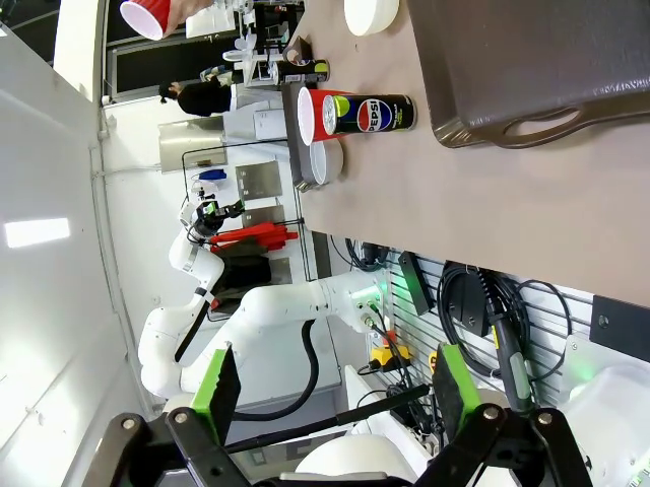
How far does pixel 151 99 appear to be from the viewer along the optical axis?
12.728 ft

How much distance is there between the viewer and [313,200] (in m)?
1.048

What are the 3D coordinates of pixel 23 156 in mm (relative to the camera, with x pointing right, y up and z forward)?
(-2204, 689, 1968)

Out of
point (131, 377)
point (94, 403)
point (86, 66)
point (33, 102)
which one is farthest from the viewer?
point (131, 377)

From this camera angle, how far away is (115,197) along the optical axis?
3870 millimetres

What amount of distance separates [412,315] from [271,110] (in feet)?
13.094

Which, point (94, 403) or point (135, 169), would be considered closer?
point (94, 403)

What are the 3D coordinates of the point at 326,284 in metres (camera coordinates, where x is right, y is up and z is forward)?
(0.001, -0.093, 1.022)

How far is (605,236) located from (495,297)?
33.1 centimetres

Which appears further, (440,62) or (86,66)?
(86,66)

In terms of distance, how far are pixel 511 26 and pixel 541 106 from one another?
0.080m

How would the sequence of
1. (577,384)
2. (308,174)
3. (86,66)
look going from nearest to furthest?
(577,384) < (308,174) < (86,66)

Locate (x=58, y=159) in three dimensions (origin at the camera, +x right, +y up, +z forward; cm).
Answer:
(-238.3, 81.4, 259.5)

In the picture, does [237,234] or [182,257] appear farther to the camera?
[237,234]

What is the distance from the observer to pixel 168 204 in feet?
13.399

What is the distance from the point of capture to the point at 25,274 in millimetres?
1934

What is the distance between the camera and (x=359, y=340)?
12.803 feet

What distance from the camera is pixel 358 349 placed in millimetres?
3994

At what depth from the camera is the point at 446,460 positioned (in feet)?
0.241

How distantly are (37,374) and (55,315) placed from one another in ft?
1.998

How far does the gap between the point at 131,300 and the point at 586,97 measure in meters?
4.668

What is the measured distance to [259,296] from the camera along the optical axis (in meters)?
0.942

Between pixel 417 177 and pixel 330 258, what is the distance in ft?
12.121
